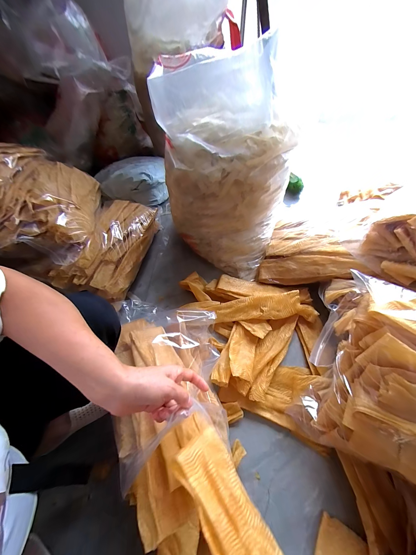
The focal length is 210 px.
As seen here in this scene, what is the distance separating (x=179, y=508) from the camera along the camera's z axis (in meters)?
0.28

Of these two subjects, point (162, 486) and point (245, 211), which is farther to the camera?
point (245, 211)

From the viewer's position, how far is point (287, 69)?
0.77m

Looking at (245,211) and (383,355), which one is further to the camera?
(245,211)

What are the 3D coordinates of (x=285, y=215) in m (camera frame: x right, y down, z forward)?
(0.343, -0.274, 0.921)

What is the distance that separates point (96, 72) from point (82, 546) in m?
1.46

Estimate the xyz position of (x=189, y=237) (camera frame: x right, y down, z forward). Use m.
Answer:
(-0.067, -0.144, 0.744)

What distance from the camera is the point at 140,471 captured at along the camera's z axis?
1.049 feet

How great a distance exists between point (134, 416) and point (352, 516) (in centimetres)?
49.5

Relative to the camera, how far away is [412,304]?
1.241ft

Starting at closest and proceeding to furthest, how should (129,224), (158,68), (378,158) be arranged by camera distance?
(158,68) < (129,224) < (378,158)

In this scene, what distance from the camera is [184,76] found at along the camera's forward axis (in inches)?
18.62

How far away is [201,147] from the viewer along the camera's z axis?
0.55m

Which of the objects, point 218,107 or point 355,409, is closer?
point 355,409

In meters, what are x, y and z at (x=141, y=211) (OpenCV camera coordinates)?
(-0.265, -0.262, 0.820)

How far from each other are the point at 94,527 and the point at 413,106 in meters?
2.24

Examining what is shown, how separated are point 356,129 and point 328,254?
90.0 cm

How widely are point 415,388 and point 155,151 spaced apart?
1372mm

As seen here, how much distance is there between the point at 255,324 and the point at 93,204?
752 mm

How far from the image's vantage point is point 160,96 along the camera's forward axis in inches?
20.82

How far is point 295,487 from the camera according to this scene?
46.8cm

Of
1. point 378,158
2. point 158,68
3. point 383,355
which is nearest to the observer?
point 383,355

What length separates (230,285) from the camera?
0.71 metres
